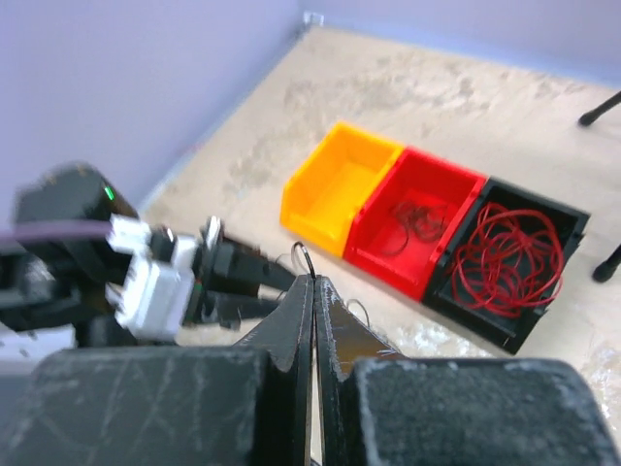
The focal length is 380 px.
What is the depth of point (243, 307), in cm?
28.1
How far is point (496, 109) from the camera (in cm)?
63.3
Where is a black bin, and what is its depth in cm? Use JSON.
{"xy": [506, 332], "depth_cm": 42.6}
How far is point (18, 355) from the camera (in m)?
0.39
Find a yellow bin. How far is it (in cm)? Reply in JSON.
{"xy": [337, 179], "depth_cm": 63.6}
